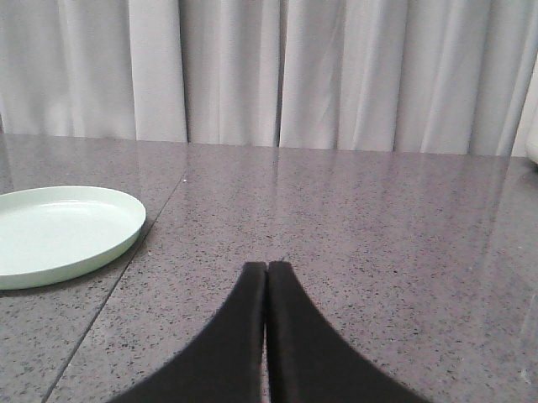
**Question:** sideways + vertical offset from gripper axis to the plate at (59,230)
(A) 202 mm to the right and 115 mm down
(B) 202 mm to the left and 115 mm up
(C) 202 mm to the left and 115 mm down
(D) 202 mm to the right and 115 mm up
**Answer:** C

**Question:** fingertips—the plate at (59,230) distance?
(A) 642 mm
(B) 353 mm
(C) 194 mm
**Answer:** B

